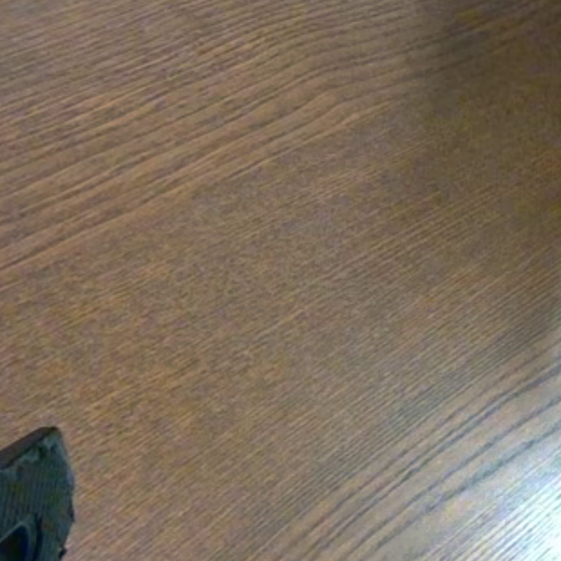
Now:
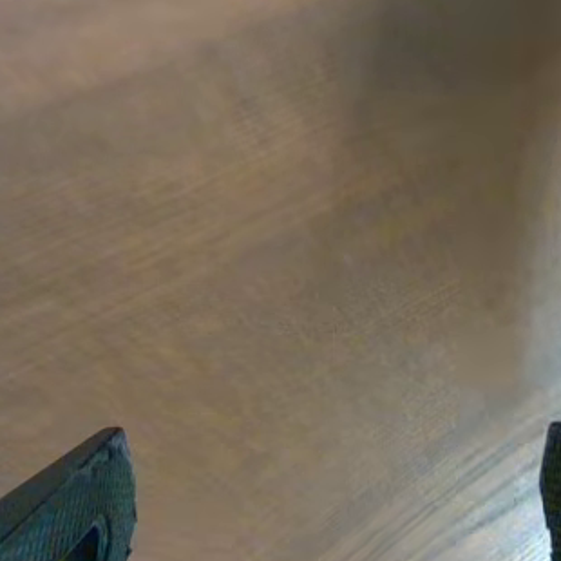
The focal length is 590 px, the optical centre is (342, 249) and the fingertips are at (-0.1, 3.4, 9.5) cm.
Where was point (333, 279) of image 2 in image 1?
[301, 219]
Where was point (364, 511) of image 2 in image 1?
[335, 474]
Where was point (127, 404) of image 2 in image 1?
[66, 356]
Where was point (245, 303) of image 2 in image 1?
[199, 244]
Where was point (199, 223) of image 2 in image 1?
[144, 154]
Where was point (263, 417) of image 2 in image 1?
[221, 371]
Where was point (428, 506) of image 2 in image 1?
[406, 468]
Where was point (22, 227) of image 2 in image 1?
out of view
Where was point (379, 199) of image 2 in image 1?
[352, 130]
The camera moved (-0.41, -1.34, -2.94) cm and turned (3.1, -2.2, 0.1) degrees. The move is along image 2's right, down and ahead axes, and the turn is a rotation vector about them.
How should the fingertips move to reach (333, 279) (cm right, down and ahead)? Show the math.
In image 1: (301, 219)
Lens distortion: small
Without the rotation = (301, 219) rotated by (-3.1, 2.2, -0.1) degrees = (324, 251)
Shift in y = 251 - 279 = -28 px
Pixels from centre = 251 - 249 = 2 px
Depth = (focal length * move down - pixels from centre * move ahead) / shift = (590 * (-1.34) - 2 * (-2.94)) / (-28) = (-790.6 - (-5.88)) / (-28) = -784.72 / (-28) = 28.0 cm
Right of the camera = (x - centre x) * depth / focal length = (333 - 342) * 28.0 / 590 = -0.4 cm
Down from the camera = (y - centre y) * depth / focal length = (279 - 249) * 28.0 / 590 = 1.4 cm
Offset = (right, down, depth) - fingertips = (-0.4, 1.4, 28.0) - (-0.1, 3.4, 9.5) = (-0.3, -2.0, 18.5) cm
Between the fingers? no
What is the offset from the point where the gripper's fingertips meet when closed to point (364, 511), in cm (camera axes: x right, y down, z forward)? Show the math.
In image 1: (335, 474)
Lens distortion: small
Without the rotation = (335, 474) rotated by (-3.1, 2.2, -0.1) degrees = (358, 511)
Shift in x = 358 - 364 = -6 px, too small to triangulate
Depth: about 25.3 cm
Right of the camera = (x - centre x) * depth / focal length = (364 - 342) * 25.3 / 590 = 0.9 cm
Down from the camera = (y - centre y) * depth / focal length = (511 - 249) * 25.3 / 590 = 11.2 cm
Offset = (right, down, depth) - fingertips = (0.9, 11.2, 25.3) - (-0.1, 3.4, 9.5) = (1.0, 7.8, 15.8) cm
Between the fingers? no
